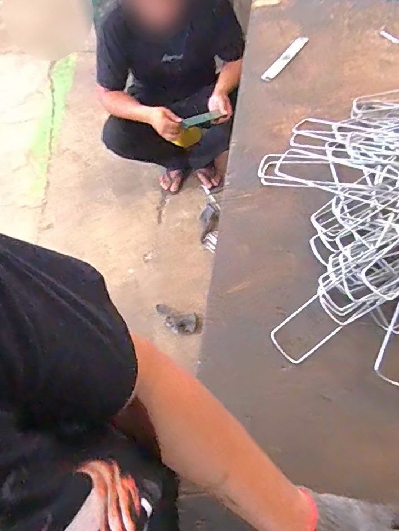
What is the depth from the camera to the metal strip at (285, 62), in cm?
89.8
